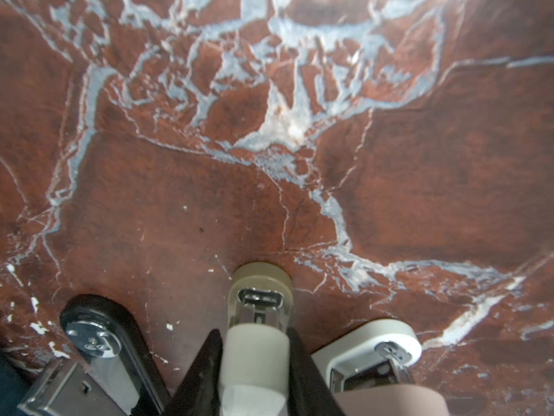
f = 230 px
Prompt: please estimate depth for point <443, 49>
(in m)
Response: Approximately 0.064 metres.

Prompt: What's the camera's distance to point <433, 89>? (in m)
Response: Approximately 0.068 metres.

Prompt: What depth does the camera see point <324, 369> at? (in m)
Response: Approximately 0.118 metres.

